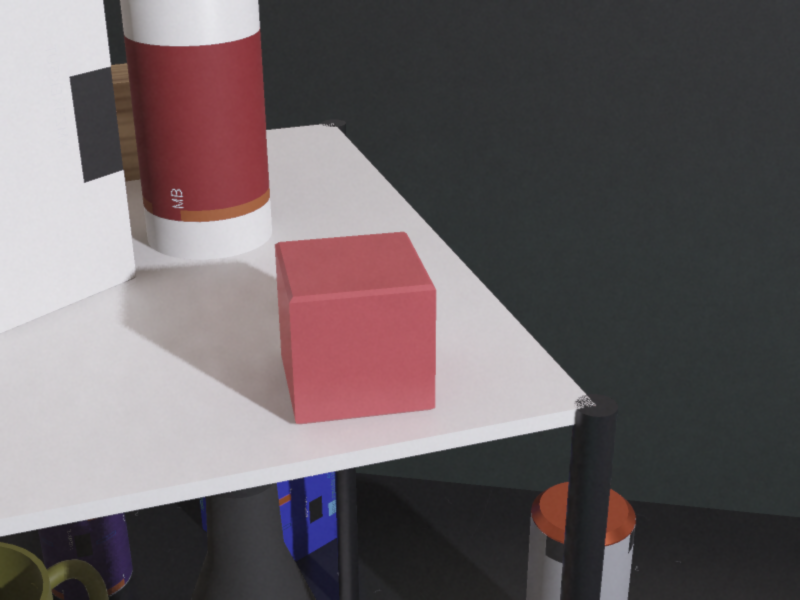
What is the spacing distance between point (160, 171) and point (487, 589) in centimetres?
41.4

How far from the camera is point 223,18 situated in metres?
0.385

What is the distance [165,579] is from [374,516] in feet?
0.489

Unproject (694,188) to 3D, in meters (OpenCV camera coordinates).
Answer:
(0.267, -0.101, 1.025)

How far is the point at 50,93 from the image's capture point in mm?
356

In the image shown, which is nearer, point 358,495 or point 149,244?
point 149,244

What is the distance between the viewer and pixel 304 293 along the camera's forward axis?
0.302 metres

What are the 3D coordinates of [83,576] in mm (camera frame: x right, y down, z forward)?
(-168, 147, 601)

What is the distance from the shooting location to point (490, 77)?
1.014 metres

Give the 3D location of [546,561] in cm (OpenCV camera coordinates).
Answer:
(7.4, 13.2, 57.1)

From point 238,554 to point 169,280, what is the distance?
0.123 m

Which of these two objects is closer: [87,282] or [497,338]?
[497,338]

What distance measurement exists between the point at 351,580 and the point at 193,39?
0.405 metres

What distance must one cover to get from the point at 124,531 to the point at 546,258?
0.520 m

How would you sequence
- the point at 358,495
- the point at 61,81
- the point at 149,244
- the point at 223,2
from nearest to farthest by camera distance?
the point at 61,81 < the point at 223,2 < the point at 149,244 < the point at 358,495

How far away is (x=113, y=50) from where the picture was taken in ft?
3.501

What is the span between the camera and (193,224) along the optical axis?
1.358 feet

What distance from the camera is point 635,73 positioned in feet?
3.246

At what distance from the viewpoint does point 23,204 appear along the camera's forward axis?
0.360m

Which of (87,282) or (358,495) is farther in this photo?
(358,495)

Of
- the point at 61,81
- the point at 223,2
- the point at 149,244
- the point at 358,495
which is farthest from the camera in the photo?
the point at 358,495

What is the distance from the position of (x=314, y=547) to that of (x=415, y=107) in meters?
0.451

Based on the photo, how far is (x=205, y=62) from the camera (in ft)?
1.275
